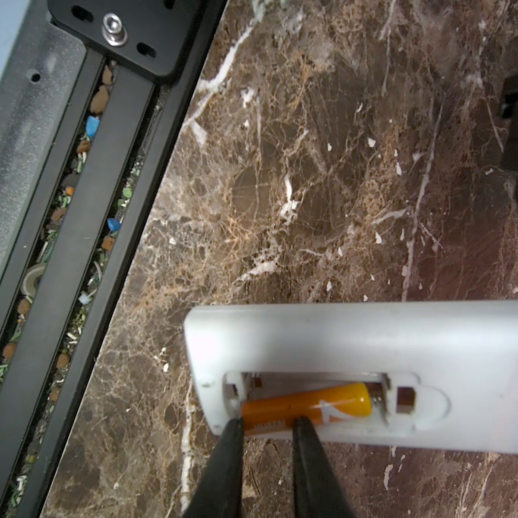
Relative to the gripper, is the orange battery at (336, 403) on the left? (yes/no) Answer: no
